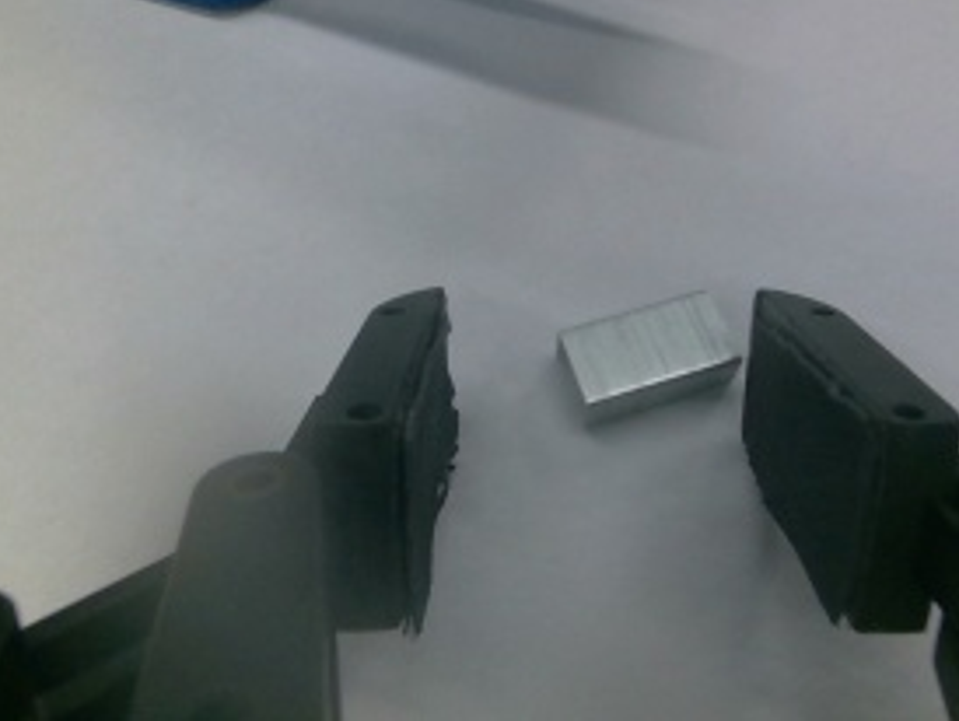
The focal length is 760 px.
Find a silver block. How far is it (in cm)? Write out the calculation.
Position in the image: (649, 355)
Edges: (574, 378), (725, 332)
Apparent size = sqrt((725 - 574)^2 + (378 - 332)^2) = 158 px
Actual size ≈ 2.3 cm
Depth = focal length * actual size / apparent size = 760 * 2.3 / 158 = 11.1 cm
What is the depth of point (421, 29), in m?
0.157
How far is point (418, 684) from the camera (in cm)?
9.4
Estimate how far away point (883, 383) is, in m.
0.071
